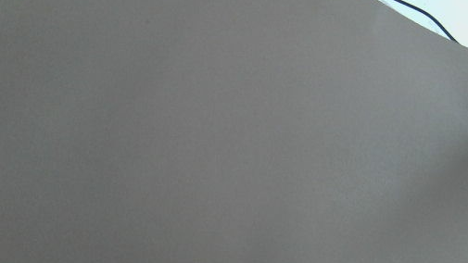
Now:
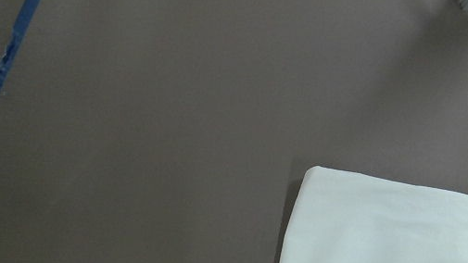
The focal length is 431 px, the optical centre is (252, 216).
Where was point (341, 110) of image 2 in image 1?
[338, 236]
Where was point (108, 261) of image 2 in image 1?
out of view
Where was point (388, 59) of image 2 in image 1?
[424, 170]
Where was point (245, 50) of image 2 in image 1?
[201, 113]
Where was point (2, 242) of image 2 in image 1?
out of view
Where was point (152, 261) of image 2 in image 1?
out of view
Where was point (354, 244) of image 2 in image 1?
out of view
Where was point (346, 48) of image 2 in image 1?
[362, 141]
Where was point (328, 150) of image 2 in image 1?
out of view
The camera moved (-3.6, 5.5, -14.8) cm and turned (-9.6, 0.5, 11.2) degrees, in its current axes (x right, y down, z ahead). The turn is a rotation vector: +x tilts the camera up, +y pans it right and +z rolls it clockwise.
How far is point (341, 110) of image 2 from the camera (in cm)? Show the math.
Same point in image 1: (338, 236)
Lens distortion: small
Without the rotation = (338, 236) rotated by (9.6, -0.5, -11.2) degrees = (330, 147)
Parallax in y = 147 - 110 = 37 px
Pixels from centre = 147 - 216 = -69 px
Depth = (focal length * move down - pixels from centre * move ahead) / parallax = (431 * 5.5 - (-69) * (-14.8)) / 37 = (2370.5 - 1021.2) / 37 = 1349.3 / 37 = 36.5 cm
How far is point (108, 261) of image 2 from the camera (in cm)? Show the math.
Same point in image 1: out of view, so can't triangulate
Depth by eye ~ 29.4 cm
